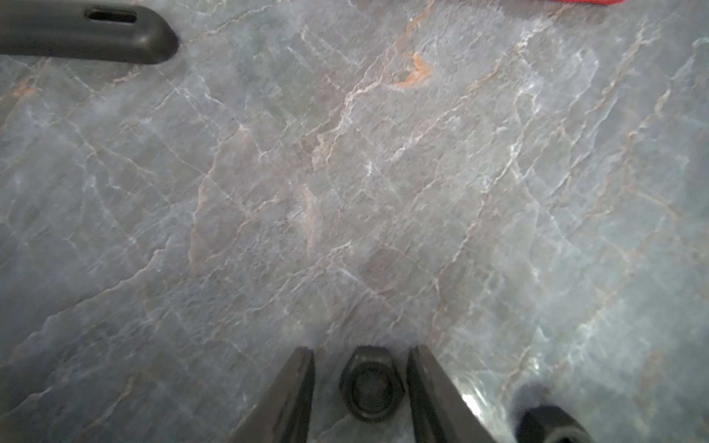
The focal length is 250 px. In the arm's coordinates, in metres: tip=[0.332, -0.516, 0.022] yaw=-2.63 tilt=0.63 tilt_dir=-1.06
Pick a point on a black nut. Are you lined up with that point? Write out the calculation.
Black nut: pixel (370, 380)
Where the gripper would land if it went straight down: (357, 358)
Error right in the picture ≈ 0.005 m
Error up in the picture ≈ -0.007 m
Picture right, in the arm's axes = (cos(yaw), sin(yaw)) = (cos(-2.63), sin(-2.63)) = (-0.872, -0.490)
Picture up, in the arm's axes = (-sin(yaw), cos(yaw)) = (0.490, -0.872)
Move = error right × picture right + error up × picture up = 0.005 × (-0.872, -0.490) + (-0.007) × (0.490, -0.872) = (-0.008, 0.004) m
Goal = tip + move = (0.332, -0.516) + (-0.008, 0.004) = (0.324, -0.512) m
Distance to move = √((-0.008)² + 0.004²) = 0.009 m
Lined up (within 0.02 m)? 0.009 < 0.02, so yes
